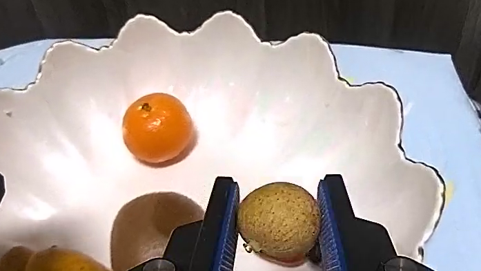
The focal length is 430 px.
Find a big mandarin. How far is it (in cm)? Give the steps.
Location: (157, 126)
Edge pixels: (137, 99), (176, 157)
Size in pixels = sqrt((176 - 137)^2 + (157 - 99)^2) = 70 px
Physical size: about 4.5 cm
Depth = focal length * physical size / size in pixels = 430 * 4.5 / 70 = 27.6 cm
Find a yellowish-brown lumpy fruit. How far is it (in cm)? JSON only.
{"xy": [279, 216], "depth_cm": 10.3}
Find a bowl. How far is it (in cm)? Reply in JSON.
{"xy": [276, 113], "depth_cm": 27.3}
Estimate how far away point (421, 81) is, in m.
0.32
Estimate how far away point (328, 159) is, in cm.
25.0
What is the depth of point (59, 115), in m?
0.27
